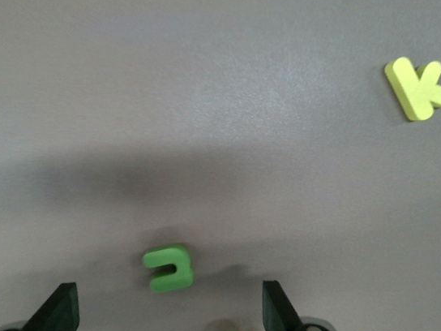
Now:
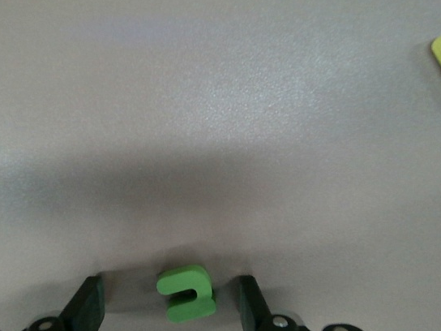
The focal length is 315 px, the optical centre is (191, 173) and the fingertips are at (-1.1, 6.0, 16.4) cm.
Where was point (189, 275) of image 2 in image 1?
[171, 251]
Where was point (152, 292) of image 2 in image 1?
[138, 265]
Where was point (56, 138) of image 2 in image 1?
[61, 130]
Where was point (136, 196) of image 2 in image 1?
[128, 183]
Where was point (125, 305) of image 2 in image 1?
[113, 277]
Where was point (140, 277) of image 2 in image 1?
[128, 252]
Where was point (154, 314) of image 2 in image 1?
[139, 284]
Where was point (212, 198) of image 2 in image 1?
[195, 187]
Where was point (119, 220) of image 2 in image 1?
[111, 204]
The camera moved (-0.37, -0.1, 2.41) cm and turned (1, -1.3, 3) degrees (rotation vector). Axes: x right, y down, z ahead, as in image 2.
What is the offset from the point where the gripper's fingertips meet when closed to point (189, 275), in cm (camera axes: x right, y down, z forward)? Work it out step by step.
Match in image 1: (171, 251)
Lens distortion: small
Corrected for the turn = (171, 251) rotated by (-1, 1.3, -3) degrees = (182, 258)
Shift in y = 258 − 275 = -17 px
Pixels from centre = 258 − 173 = 85 px
Depth = (focal length × move down − pixels from centre × move ahead) / shift = (315 × (-0.1) − 85 × 2.41) / (-17) = (-31.5 − 204.85) / (-17) = -236.35 / (-17) = 13.9 cm
Right of the camera = (x − centre x) × depth / focal length = (189 − 191) × 13.9 / 315 = -0.1 cm
Down from the camera = (y − centre y) × depth / focal length = (275 − 173) × 13.9 / 315 = 4.5 cm
Offset = (right, down, depth) − fingertips = (-0.1, 4.5, 13.9) − (-1.1, 6.0, 16.4) = (1.0, -1.5, -2.5) cm
Would closing now pinch that exact spot? maybe
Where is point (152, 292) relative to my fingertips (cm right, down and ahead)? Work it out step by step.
Match in image 1: (138, 265)
Lens distortion: small
Corrected for the turn = (138, 265) rotated by (-1, 1.3, -3) degrees = (150, 273)
Shift in y = 273 − 292 = -19 px
Pixels from centre = 273 − 173 = 100 px
Depth = (focal length × move down − pixels from centre × move ahead) / shift = (315 × (-0.1) − 100 × 2.41) / (-19) = (-31.5 − 241) / (-19) = -272.5 / (-19) = 14.3 cm
Right of the camera = (x − centre x) × depth / focal length = (152 − 191) × 14.3 / 315 = -1.8 cm
Down from the camera = (y − centre y) × depth / focal length = (292 − 173) × 14.3 / 315 = 5.4 cm
Offset = (right, down, depth) − fingertips = (-1.8, 5.4, 14.3) − (-1.1, 6.0, 16.4) = (-0.7, -0.6, -2.1) cm
Would closing now pinch that exact spot? yes
